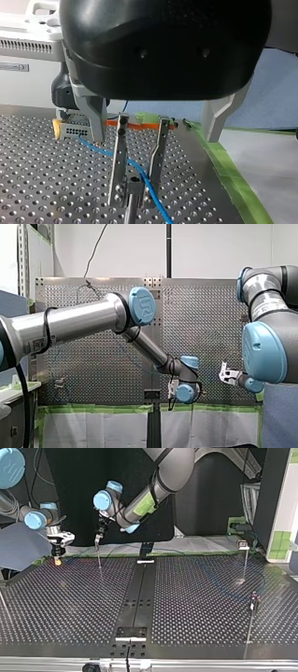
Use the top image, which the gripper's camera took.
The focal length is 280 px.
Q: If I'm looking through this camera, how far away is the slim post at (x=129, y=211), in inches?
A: Approx. 7.4in.
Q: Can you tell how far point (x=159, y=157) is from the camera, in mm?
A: Approx. 175mm.
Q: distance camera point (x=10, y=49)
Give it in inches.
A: Approx. 9.6in.
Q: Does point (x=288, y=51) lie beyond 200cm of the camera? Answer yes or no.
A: No.
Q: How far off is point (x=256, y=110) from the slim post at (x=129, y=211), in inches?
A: Approx. 26.4in.
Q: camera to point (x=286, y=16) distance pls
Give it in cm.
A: Approx. 109.8cm.
